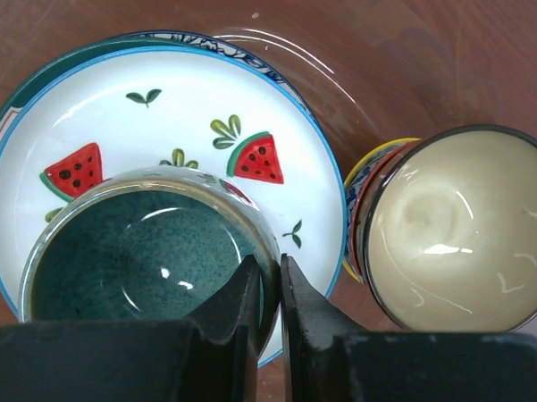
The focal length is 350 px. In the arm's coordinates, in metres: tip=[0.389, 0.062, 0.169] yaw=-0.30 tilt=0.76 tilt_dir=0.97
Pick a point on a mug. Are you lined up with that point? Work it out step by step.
Mug: at (146, 245)
Going straight down, the gripper lands at: (270, 262)
Offset right in the image ≈ -0.052 m
Offset up in the image ≈ 0.002 m
Image right, in the arm's axes = (cos(yaw), sin(yaw)) = (cos(-0.30), sin(-0.30)) = (0.955, -0.296)
Image up, in the arm's axes = (-sin(yaw), cos(yaw)) = (0.296, 0.955)
Move = offset right × image right + offset up × image up = -0.052 × (0.955, -0.296) + 0.002 × (0.296, 0.955) = (-0.049, 0.017) m
Target = tip + move = (0.389, 0.062) + (-0.049, 0.017) = (0.340, 0.079) m
Distance to move = √((-0.049)² + 0.017²) = 0.052 m
Lined up (within 0.02 m)? 0.052 ≥ 0.02, so no
